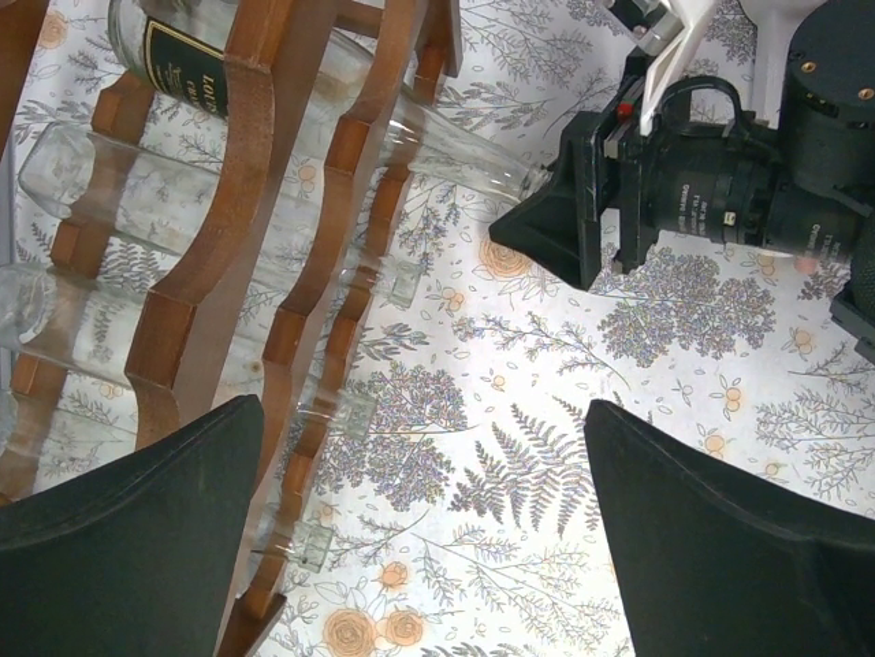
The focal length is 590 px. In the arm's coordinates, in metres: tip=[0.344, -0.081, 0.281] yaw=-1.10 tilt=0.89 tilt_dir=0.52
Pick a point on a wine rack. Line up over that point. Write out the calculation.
Wine rack: at (280, 30)
Going straight down, the gripper lands at: (456, 367)
Gap right in the image ≈ -0.044 m
Gap up in the image ≈ 0.108 m
Image right, in the arm's axes = (cos(yaw), sin(yaw)) = (cos(-1.10), sin(-1.10)) = (0.454, -0.891)
Image up, in the arm's axes = (-sin(yaw), cos(yaw)) = (0.891, 0.454)
Move = gap right × image right + gap up × image up = -0.044 × (0.454, -0.891) + 0.108 × (0.891, 0.454) = (0.076, 0.088) m
Goal = tip + move = (0.344, -0.081) + (0.076, 0.088) = (0.420, 0.007) m
Length of the move = √(0.076² + 0.088²) = 0.116 m
Lined up before the move (within 0.02 m)? 0.116 ≥ 0.02, so no
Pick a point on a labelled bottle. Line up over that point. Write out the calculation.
Labelled bottle: at (148, 48)
Going straight down, the gripper lands at: (456, 367)
Gap right in the image ≈ -0.177 m
Gap up in the image ≈ 0.189 m
Image right, in the arm's axes = (cos(yaw), sin(yaw)) = (cos(-1.10), sin(-1.10)) = (0.454, -0.891)
Image up, in the arm's axes = (-sin(yaw), cos(yaw)) = (0.891, 0.454)
Move = gap right × image right + gap up × image up = -0.177 × (0.454, -0.891) + 0.189 × (0.891, 0.454) = (0.088, 0.244) m
Goal = tip + move = (0.344, -0.081) + (0.088, 0.244) = (0.432, 0.163) m
Length of the move = √(0.088² + 0.244²) = 0.259 m
Lined up before the move (within 0.02 m)? 0.259 ≥ 0.02, so no
